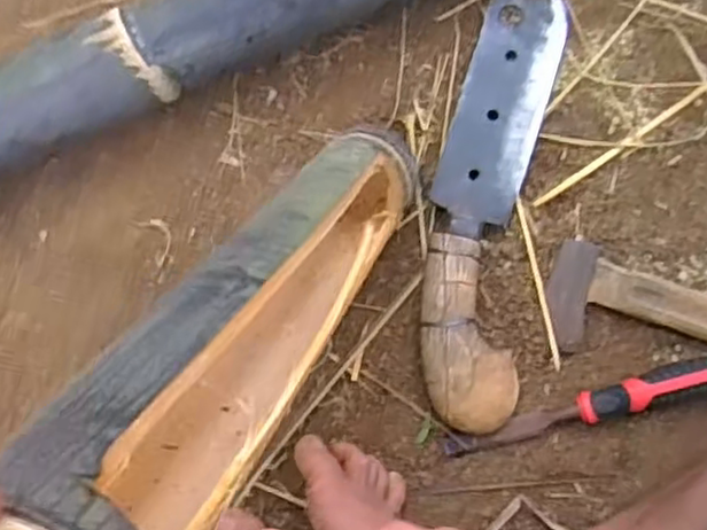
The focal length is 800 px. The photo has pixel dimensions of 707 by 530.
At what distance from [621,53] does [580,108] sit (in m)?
0.06

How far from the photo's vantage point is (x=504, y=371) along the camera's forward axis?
62.3 cm

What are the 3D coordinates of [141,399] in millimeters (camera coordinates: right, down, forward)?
(-77, 49, 289)

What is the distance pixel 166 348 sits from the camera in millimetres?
322

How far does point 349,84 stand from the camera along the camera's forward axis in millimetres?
702

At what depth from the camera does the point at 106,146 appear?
704mm

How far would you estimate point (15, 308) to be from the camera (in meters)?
0.69

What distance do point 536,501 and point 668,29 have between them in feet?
1.34

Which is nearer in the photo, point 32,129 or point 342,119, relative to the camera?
point 32,129

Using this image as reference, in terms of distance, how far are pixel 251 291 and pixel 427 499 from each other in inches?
13.26

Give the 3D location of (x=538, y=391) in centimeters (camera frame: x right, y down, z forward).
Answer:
(15.2, 10.4, 64.3)

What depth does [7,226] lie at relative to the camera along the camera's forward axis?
0.70 meters

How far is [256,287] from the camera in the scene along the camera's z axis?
38.1 cm

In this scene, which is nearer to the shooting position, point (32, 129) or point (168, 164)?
point (32, 129)

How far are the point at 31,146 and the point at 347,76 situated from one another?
0.867ft

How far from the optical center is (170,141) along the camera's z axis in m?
0.70

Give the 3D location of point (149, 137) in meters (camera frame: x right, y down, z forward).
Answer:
(-0.176, -0.109, 0.702)

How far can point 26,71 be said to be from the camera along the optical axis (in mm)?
613

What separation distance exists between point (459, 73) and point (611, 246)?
0.19 meters

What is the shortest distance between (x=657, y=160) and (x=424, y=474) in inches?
12.72
